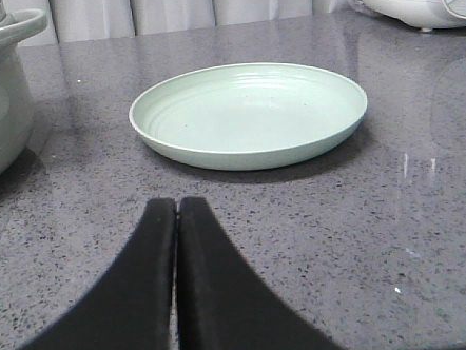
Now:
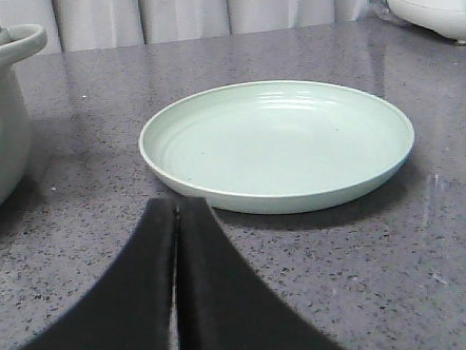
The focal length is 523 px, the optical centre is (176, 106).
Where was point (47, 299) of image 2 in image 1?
[51, 239]
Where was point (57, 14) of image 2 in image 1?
[52, 7]
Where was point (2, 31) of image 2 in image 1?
[7, 15]
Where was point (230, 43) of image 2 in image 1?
[215, 34]
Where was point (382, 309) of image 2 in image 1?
[329, 238]
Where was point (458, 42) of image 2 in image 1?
[421, 30]
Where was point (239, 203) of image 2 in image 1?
[215, 160]
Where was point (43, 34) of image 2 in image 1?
[44, 17]
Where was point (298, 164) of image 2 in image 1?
[269, 132]
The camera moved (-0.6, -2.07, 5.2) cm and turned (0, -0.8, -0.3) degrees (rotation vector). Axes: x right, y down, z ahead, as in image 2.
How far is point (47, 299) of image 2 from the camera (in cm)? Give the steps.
In image 1: (51, 239)
Lens distortion: small
Corrected for the turn = (51, 239) rotated by (0, 0.8, 0.3) degrees = (58, 238)
Shift in y = 238 - 299 = -61 px
Pixels from centre = 238 - 106 = 132 px
Depth = (focal length * move down - pixels from centre * move ahead) / shift = (523 * (-2.07) - 132 * 5.2) / (-61) = (-1082.61 - 686.4) / (-61) = -1769.01 / (-61) = 29.0 cm
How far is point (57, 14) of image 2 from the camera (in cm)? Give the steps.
In image 1: (52, 7)
Lens distortion: small
Corrected for the turn = (52, 7) rotated by (0, 0.8, 0.3) degrees = (60, 7)
Shift in y = 7 - 14 = -7 px, too small to triangulate
Depth by eye ~ 77.9 cm
